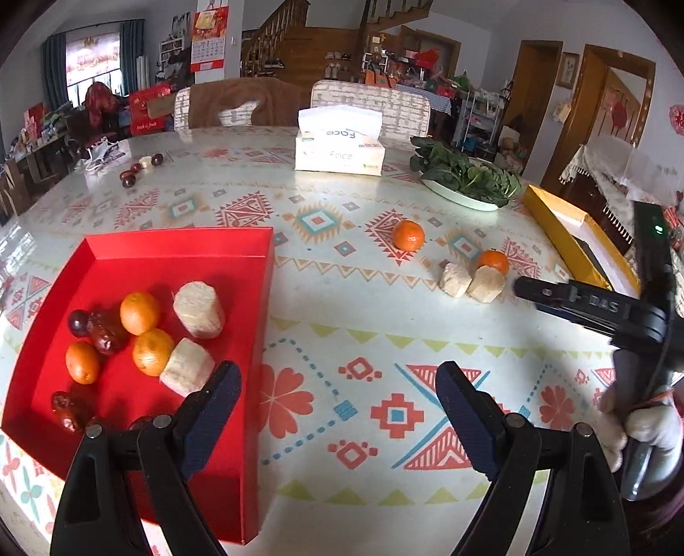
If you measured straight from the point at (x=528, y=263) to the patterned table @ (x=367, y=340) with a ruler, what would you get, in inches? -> 10.9 in
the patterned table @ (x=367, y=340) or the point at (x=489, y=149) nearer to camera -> The patterned table @ (x=367, y=340)
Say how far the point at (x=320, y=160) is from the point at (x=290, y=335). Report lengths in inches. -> 11.5 in
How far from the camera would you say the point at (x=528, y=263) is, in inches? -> 12.3 in
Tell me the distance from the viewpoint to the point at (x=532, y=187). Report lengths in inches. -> 17.6 in
